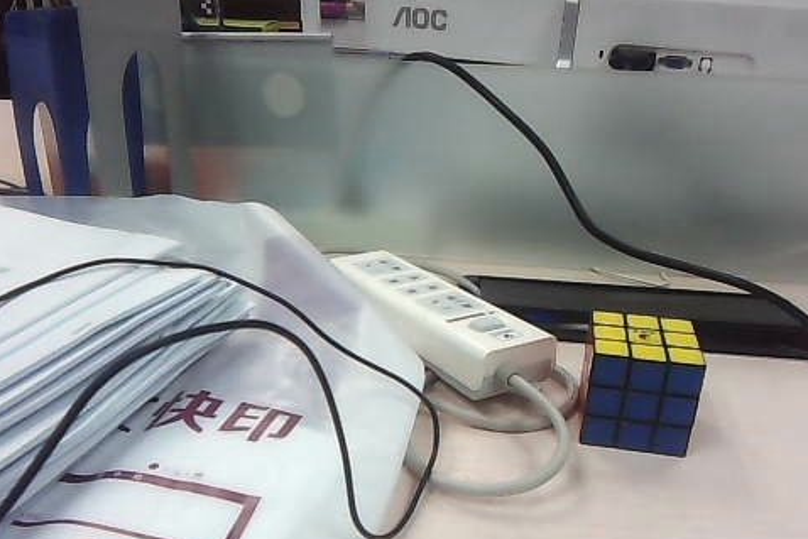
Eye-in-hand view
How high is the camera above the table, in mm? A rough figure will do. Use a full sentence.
The camera is 244 millimetres above the table.
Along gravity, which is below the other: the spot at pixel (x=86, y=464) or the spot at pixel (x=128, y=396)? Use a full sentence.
The one that's lower is the spot at pixel (x=86, y=464).
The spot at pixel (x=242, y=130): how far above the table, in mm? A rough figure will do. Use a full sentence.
Measured up from the table, the spot at pixel (x=242, y=130) is at 100 millimetres.
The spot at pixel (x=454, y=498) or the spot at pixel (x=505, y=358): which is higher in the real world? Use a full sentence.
Of the spot at pixel (x=454, y=498) and the spot at pixel (x=505, y=358), the spot at pixel (x=505, y=358) is higher.
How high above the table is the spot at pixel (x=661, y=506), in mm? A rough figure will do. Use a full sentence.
The spot at pixel (x=661, y=506) is 0 millimetres above the table.
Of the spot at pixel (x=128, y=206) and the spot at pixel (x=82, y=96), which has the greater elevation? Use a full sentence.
The one that's higher is the spot at pixel (x=82, y=96).
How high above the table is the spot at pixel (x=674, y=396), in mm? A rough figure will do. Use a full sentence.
Relative to the table, the height of the spot at pixel (x=674, y=396) is 36 millimetres.
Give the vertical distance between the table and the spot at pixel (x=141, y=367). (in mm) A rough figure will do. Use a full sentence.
The spot at pixel (x=141, y=367) is 59 millimetres above the table.
